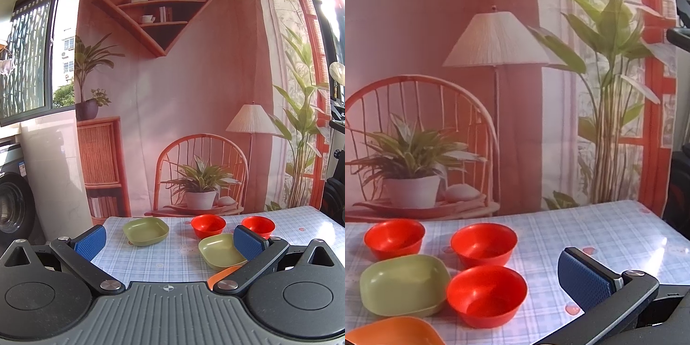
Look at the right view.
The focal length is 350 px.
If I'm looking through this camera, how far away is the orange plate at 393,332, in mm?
about 428 mm
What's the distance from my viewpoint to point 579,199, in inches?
about 38.2 in
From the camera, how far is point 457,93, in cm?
about 79.6 cm
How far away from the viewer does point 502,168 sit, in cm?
about 89.7 cm
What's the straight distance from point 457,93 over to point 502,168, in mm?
about 225 mm
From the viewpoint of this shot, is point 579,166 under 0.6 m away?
no
